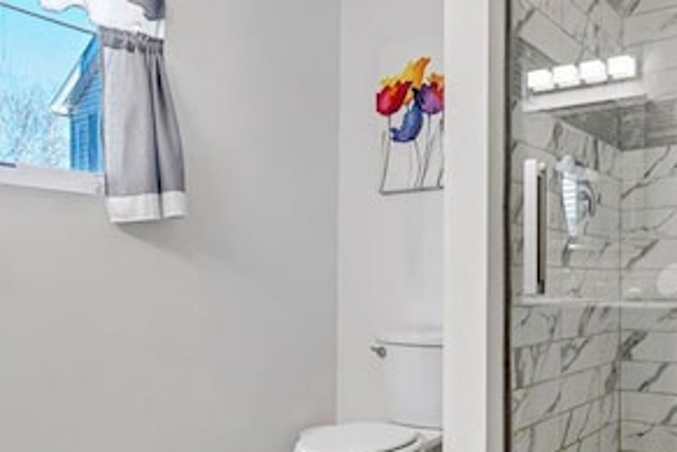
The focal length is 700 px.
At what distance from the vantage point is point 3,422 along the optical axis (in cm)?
200

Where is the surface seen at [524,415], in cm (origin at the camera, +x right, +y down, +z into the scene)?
(45, 46, 161)

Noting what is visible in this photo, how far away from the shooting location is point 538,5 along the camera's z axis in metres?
1.71

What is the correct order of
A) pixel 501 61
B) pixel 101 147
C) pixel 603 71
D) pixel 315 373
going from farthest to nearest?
pixel 315 373
pixel 101 147
pixel 603 71
pixel 501 61

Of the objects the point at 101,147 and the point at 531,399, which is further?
the point at 101,147

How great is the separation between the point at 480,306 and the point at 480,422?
261 millimetres

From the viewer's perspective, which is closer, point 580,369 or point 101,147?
point 580,369

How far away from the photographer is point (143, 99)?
2.31 m

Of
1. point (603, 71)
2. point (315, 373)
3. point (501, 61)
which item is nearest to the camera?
point (501, 61)

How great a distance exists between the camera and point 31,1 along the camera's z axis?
221 cm

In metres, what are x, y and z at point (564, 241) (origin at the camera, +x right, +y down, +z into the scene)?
(0.58, 0.04, 1.71)

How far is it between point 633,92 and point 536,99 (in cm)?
50

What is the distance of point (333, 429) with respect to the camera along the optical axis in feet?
7.39

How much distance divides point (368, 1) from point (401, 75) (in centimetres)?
43

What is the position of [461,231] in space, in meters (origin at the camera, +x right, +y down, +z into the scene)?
(0.29, 0.01, 1.57)

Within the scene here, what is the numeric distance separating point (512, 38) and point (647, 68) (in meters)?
0.64

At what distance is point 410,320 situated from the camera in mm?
2700

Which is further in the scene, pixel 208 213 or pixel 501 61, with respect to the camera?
pixel 208 213

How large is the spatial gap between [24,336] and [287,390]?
99 centimetres

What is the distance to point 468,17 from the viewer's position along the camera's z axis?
1.59 meters

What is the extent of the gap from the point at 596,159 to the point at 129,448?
1.66 metres

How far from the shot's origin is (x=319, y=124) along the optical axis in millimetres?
2923

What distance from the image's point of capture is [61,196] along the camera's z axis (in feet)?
7.11
